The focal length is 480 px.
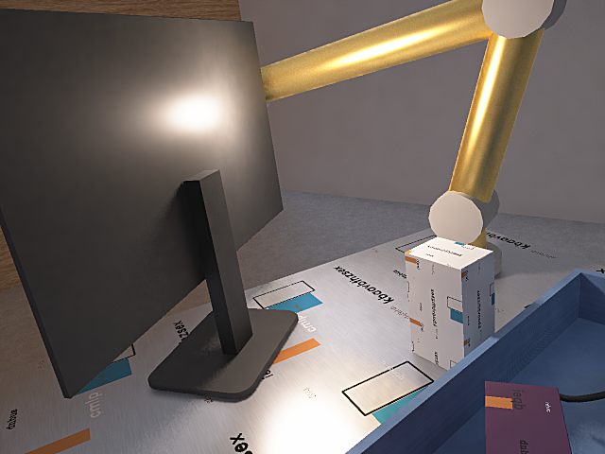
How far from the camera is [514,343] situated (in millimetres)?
576

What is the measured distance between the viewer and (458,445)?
504 mm

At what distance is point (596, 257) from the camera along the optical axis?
7.627 ft

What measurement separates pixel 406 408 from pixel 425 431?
4.2 centimetres

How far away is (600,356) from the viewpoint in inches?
23.84

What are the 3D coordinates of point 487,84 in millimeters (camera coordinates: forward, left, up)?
(731, -283, 218)

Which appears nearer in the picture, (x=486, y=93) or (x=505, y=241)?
(x=486, y=93)

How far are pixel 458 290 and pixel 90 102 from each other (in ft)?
1.500

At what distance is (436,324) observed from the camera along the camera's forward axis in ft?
2.022

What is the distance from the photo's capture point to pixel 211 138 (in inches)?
27.63

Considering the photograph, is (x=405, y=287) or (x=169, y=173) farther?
(x=405, y=287)

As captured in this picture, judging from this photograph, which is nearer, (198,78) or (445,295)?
(445,295)

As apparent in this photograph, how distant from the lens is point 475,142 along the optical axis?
77.0 centimetres

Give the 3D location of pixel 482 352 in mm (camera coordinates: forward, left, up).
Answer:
(531, -200, -139)

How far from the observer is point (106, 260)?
1.651 feet

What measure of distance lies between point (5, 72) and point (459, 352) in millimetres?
565

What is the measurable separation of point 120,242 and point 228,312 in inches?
8.51
